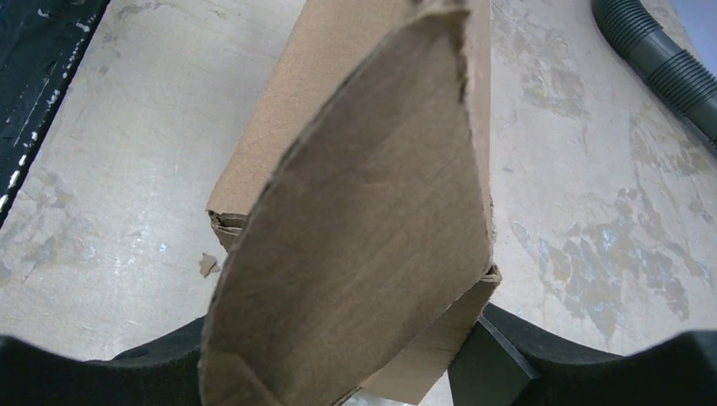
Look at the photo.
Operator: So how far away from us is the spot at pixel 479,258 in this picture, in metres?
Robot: Depth: 0.077 m.
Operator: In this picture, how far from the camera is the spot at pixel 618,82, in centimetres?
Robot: I'd say 45.9 cm.
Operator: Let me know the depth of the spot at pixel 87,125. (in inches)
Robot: 11.5 in, roughly.
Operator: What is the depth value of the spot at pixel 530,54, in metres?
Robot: 0.446 m or so.
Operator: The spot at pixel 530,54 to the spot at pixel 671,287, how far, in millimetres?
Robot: It comes to 279 mm.
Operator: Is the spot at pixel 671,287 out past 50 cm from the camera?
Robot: No.
